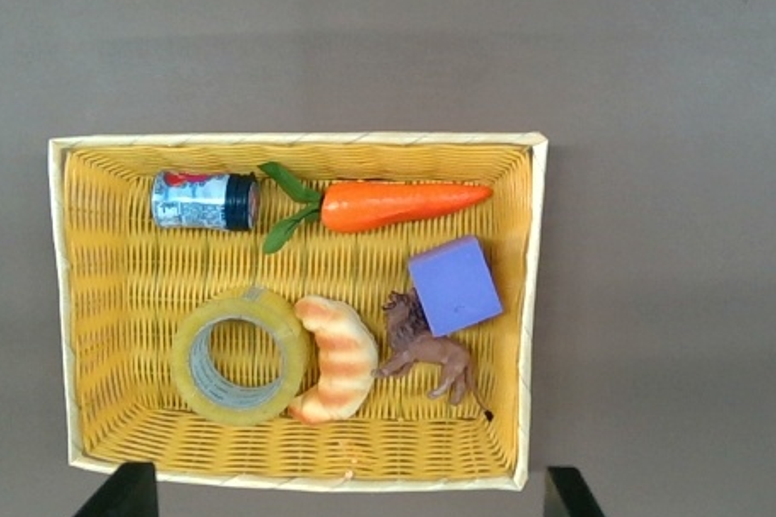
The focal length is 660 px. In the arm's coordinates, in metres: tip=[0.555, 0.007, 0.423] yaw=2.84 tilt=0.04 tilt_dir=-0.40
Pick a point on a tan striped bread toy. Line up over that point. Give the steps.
Tan striped bread toy: pixel (337, 356)
Where the gripper would land: (401, 256)
Offset right in the picture ~ -0.055 m
Offset up in the picture ~ -0.080 m
Picture right, in the arm's axes = (cos(yaw), sin(yaw)) = (cos(2.84), sin(2.84)) = (-0.955, 0.297)
Picture up, in the arm's axes = (-sin(yaw), cos(yaw)) = (-0.297, -0.955)
Move = offset right * picture right + offset up * picture up = -0.055 * (-0.955, 0.297) + (-0.080) * (-0.297, -0.955) = (0.076, 0.060) m
New position = tip + move = (0.555, 0.007) + (0.076, 0.060) = (0.631, 0.067) m
Length of the move = sqrt(0.076**2 + 0.060**2) = 0.097 m
Lined up to begin with (within 0.02 m)? 0.097 >= 0.02, so no
